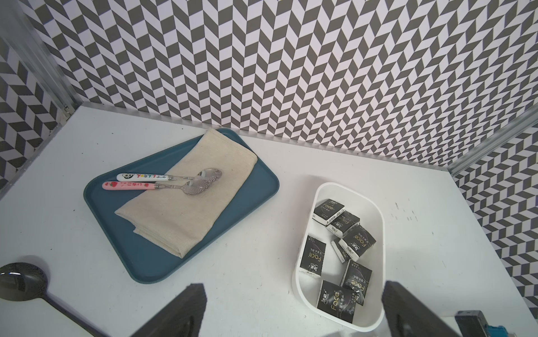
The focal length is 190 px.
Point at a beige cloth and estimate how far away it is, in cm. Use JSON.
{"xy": [186, 209], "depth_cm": 37.1}
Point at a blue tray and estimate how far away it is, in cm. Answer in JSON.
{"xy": [256, 204], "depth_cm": 42.5}
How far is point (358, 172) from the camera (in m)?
0.575
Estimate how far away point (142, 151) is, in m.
0.425
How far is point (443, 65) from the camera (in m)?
0.422
